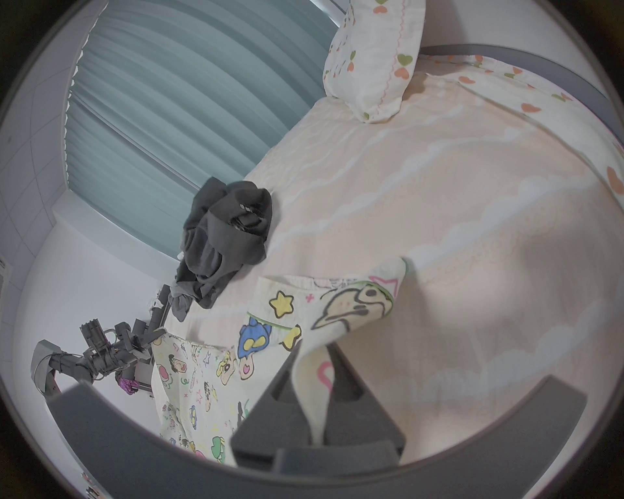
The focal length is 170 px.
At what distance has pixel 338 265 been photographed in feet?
0.454

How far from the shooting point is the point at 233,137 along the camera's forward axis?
1.054m

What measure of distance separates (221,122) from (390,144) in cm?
135.8

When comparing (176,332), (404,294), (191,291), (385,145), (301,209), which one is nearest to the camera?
(404,294)

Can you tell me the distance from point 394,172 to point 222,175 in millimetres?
1543

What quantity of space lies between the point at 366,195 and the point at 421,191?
0.053 metres

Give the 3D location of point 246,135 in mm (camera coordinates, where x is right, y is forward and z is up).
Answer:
(-486, 1052, 845)

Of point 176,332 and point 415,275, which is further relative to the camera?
point 176,332

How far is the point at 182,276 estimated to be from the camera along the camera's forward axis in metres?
0.319

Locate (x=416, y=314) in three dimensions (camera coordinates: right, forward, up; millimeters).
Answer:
(59, 82, -37)

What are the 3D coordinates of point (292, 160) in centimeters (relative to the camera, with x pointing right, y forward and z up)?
(-4.5, 37.0, 21.2)

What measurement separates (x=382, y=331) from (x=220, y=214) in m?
0.228

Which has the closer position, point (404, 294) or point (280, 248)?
point (404, 294)

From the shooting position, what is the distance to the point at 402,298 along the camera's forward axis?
92 millimetres

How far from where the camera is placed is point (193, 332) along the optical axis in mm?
338

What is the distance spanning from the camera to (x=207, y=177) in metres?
1.286

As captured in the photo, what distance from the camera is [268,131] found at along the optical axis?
1.042 m

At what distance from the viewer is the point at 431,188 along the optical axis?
4.15 inches

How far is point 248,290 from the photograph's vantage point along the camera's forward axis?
228mm

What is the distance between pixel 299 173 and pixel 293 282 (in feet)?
0.718

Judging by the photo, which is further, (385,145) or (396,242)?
(385,145)

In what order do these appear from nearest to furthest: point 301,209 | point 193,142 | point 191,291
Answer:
point 301,209 < point 191,291 < point 193,142

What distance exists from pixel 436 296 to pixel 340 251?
0.083 metres
